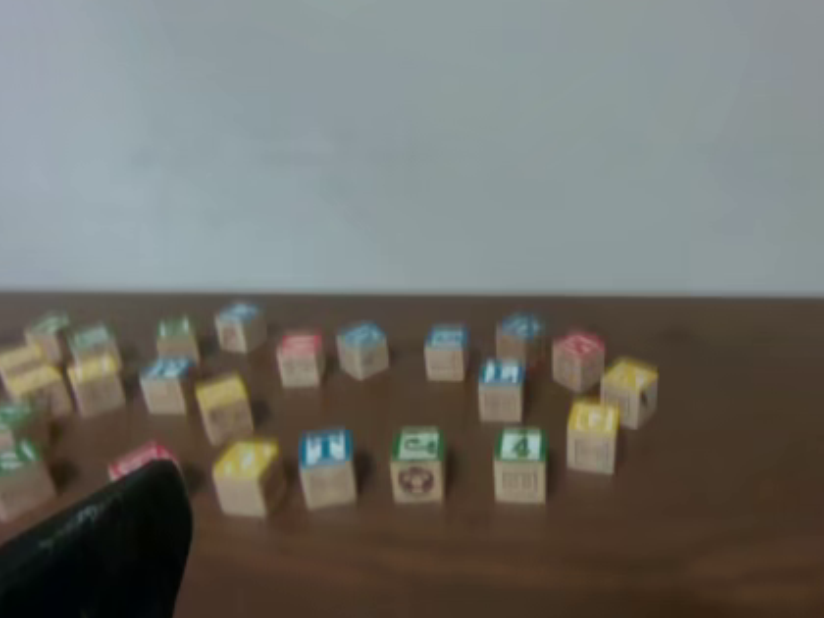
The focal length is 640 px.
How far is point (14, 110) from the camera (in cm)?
60.8
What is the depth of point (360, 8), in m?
0.547
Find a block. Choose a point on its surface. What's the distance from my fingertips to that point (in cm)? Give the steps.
Where the fingertips would meet: at (494, 511), depth: about 9.5 cm
Block: at (522, 440), depth: about 38.2 cm
Ahead = object depth - fingertip depth = 38.2 - 9.5 = 28.7 cm
Right of the fingertips: about 1.6 cm
Down from the fingertips: about 6.3 cm
Straight-line distance = sqrt(ahead^2 + right^2 + down^2) = sqrt(28.7^2 + 1.6^2 + 6.3^2) = 29.4 cm
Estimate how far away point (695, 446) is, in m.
0.419
